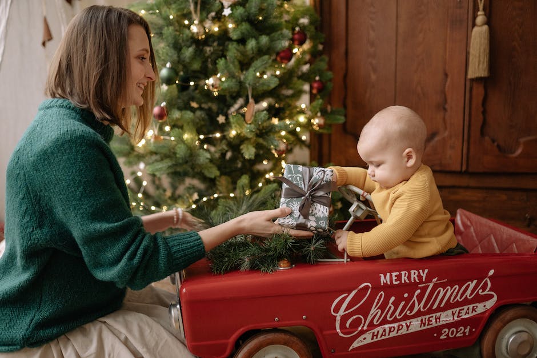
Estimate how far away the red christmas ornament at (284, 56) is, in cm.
200.4
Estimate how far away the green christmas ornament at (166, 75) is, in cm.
189.5
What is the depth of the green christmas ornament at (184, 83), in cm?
203.7
